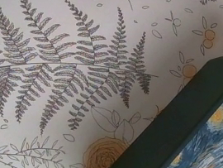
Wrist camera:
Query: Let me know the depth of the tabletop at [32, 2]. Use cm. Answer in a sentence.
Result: The distance from the camera to the tabletop at [32, 2] comes out to 24.2 cm.
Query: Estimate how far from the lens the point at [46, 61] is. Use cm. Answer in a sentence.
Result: The distance from the camera to the point at [46, 61] is 24.2 cm.
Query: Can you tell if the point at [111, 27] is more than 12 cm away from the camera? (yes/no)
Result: Yes.
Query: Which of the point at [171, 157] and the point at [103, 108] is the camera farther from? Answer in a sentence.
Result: Of the point at [171, 157] and the point at [103, 108], the one with the larger depth is the point at [103, 108].
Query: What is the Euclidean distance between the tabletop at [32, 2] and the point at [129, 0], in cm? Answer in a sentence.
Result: The actual distance between the tabletop at [32, 2] and the point at [129, 0] is close to 7.5 cm.
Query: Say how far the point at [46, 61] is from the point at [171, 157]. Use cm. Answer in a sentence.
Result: As the crow flies, the point at [46, 61] to the point at [171, 157] is 11.8 cm.
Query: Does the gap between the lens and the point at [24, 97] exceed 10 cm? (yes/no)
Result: Yes.
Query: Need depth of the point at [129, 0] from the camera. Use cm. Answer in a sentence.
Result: The point at [129, 0] sits 25.7 cm from the camera.
